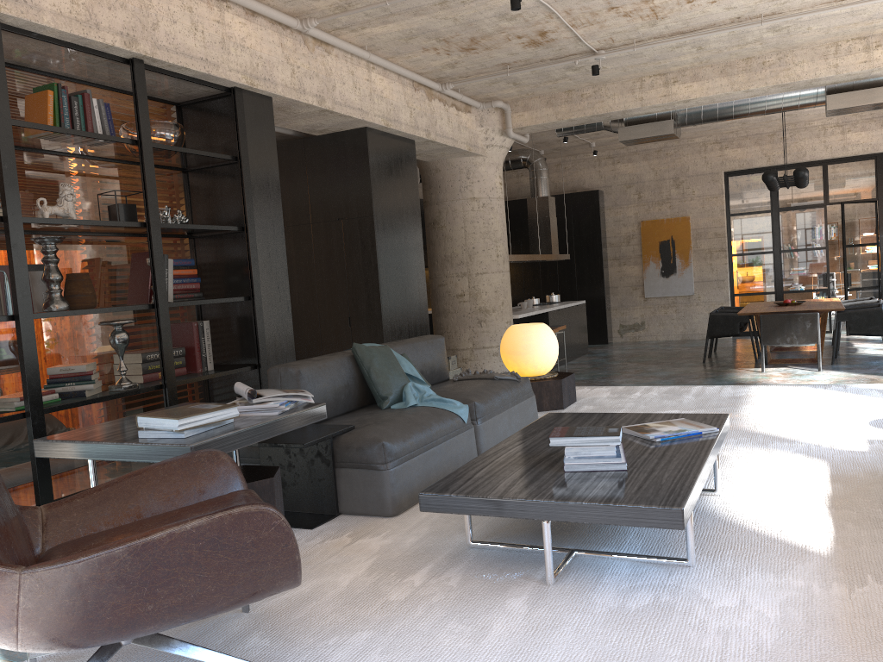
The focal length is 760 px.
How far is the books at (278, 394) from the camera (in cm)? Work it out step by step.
Edge pixels: (234, 390), (313, 400)
Actual size: about 34.3 cm
Size in the image = sqrt((313 - 234)^2 + (400 - 390)^2) = 80 px
Distance from the camera = focal length * actual size / size in the image = 760 * 34.3 / 80 = 325.8 cm
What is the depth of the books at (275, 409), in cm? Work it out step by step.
Edge pixels: (236, 407), (307, 402)
Actual size: about 30.0 cm
Size in the image = sqrt((307 - 236)^2 + (407 - 402)^2) = 71 px
Distance from the camera = focal length * actual size / size in the image = 760 * 30.0 / 71 = 321.1 cm
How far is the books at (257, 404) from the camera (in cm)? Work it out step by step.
Edge pixels: (231, 403), (290, 403)
Actual size: about 25.0 cm
Size in the image = 290 - 231 = 59 px
Distance from the camera = focal length * actual size / size in the image = 760 * 25.0 / 59 = 322.0 cm
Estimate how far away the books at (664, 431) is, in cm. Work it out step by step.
Edge pixels: (624, 434), (710, 424)
Actual size: about 37.3 cm
Size in the image = sqrt((710 - 624)^2 + (434 - 424)^2) = 87 px
Distance from the camera = focal length * actual size / size in the image = 760 * 37.3 / 87 = 325.8 cm
